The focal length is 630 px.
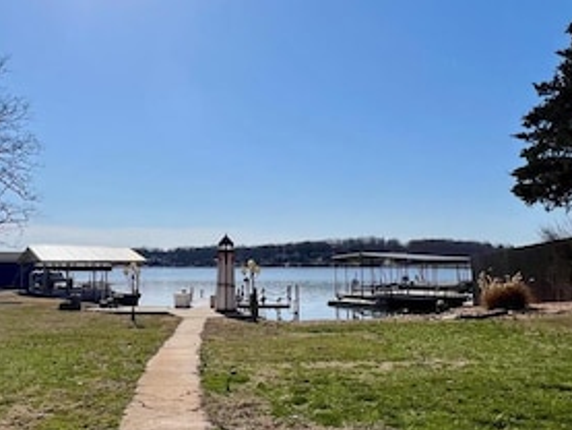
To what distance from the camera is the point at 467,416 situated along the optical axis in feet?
19.8

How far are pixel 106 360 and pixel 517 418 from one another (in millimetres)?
6423

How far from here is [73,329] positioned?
15.3 m

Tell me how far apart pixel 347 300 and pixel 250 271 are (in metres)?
15.3

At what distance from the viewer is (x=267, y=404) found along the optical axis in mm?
6722

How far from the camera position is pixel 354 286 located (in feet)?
134

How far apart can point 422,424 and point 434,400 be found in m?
1.03

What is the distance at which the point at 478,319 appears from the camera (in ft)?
50.9

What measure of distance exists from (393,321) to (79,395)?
10992 mm

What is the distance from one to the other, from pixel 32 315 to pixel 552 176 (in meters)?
15.4

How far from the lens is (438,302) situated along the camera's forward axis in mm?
26565

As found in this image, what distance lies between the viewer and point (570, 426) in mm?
5728

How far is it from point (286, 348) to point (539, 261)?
1359cm

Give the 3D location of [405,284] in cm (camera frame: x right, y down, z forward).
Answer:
(663, 399, 3730)

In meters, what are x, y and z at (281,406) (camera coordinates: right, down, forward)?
(-0.08, 1.99, 6.58)

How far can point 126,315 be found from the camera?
68.7ft

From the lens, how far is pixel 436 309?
26571 mm

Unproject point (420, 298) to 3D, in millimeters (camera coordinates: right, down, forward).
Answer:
(6013, 3887, 30153)
